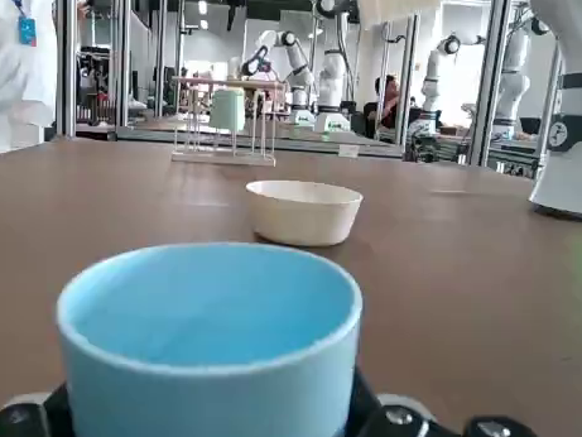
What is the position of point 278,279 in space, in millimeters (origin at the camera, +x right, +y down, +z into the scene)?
(-4, 18, 147)

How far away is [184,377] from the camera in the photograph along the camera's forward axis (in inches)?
3.25

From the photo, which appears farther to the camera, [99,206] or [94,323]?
[99,206]

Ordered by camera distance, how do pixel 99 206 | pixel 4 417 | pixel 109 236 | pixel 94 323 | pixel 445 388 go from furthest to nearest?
pixel 99 206
pixel 109 236
pixel 445 388
pixel 94 323
pixel 4 417

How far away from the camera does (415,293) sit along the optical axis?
38.0 centimetres

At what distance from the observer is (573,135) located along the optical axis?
28.99 inches

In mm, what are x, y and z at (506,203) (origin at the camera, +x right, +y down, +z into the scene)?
(349, -24, 825)

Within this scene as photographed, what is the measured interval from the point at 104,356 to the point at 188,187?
2.147 ft

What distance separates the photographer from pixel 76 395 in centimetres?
9.5

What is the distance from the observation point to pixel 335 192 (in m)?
0.534

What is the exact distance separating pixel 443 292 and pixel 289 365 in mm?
322

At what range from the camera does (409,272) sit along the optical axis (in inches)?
16.78

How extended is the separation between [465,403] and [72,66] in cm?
129.8

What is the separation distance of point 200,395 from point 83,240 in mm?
383

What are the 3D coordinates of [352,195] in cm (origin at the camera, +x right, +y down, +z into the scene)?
(6.2, -2.4, 51.2)

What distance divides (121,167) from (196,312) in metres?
0.786

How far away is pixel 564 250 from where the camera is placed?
55.3 centimetres

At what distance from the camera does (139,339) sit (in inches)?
5.37

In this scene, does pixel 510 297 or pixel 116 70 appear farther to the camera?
pixel 116 70

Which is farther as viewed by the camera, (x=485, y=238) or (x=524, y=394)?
(x=485, y=238)

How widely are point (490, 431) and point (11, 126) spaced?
1198 millimetres

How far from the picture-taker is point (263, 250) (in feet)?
0.487

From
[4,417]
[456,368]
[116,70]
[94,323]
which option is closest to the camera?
[4,417]
